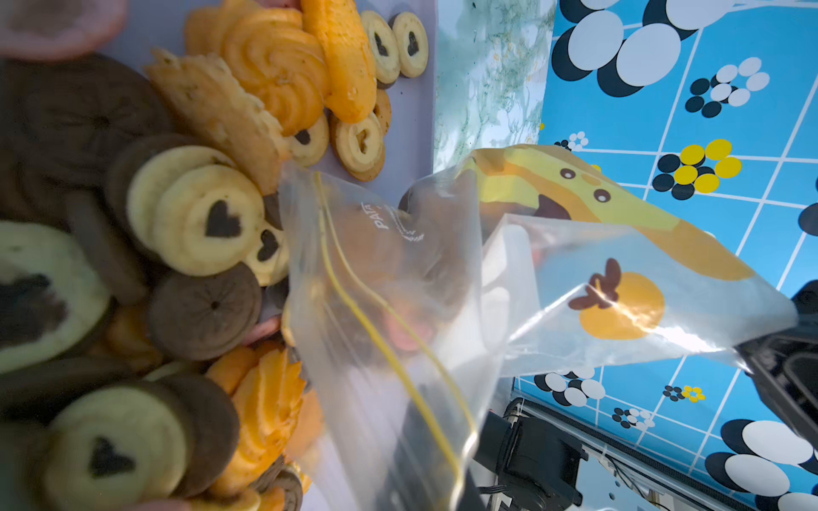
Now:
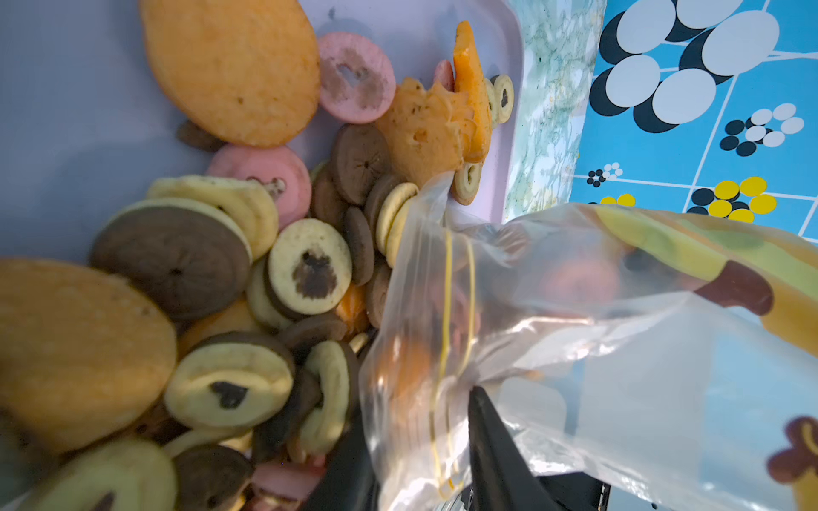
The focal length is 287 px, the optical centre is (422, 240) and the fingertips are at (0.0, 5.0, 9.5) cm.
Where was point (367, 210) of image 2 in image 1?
[105, 192]
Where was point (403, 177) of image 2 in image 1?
[190, 141]
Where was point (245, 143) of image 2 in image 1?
out of view
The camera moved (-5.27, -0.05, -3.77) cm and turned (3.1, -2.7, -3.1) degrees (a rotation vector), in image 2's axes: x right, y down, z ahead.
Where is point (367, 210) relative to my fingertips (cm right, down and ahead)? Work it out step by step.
In image 1: (105, 192)
Lens distortion: small
Corrected for the turn = (105, 192) rotated by (-3.1, 2.7, 3.1) degrees = (139, 194)
Disparity in x = 139 - 367 = -228 px
Pixels from centre = 139 - 422 = -283 px
Depth = (focal length * move right - pixels from centre * move ahead) / disparity = (287 * (-5.27) - (-283) * (-3.77)) / (-228) = (-1512.49 - 1066.91) / (-228) = -2579.4 / (-228) = 11.3 cm
Right of the camera = (x - centre x) * depth / focal length = (367 - 422) * 11.3 / 287 = -2.2 cm
Down from the camera = (y - centre y) * depth / focal length = (210 - 240) * 11.3 / 287 = -1.2 cm
From the fingertips = (right, down, depth) - fingertips = (-2.2, -1.2, 11.3) - (0.0, 5.0, 9.5) = (-2.2, -6.2, 1.8) cm
If I closed now, would that point be between the fingertips? no
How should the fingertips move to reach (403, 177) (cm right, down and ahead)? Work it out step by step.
In image 1: (190, 141)
Lens distortion: small
Corrected for the turn = (190, 141) rotated by (-3.1, 2.7, 3.1) degrees = (220, 150)
Disparity in x = 220 - 403 = -183 px
Pixels from centre = 220 - 422 = -202 px
Depth = (focal length * move right - pixels from centre * move ahead) / disparity = (287 * (-5.27) - (-202) * (-3.77)) / (-183) = (-1512.49 - 761.54) / (-183) = -2274.03 / (-183) = 12.4 cm
Right of the camera ~ -0.8 cm
Down from the camera ~ -2.5 cm
From the fingertips = (right, down, depth) - fingertips = (-0.8, -2.5, 12.4) - (0.0, 5.0, 9.5) = (-0.8, -7.5, 2.9) cm
If I closed now, would that point be between the fingertips? no
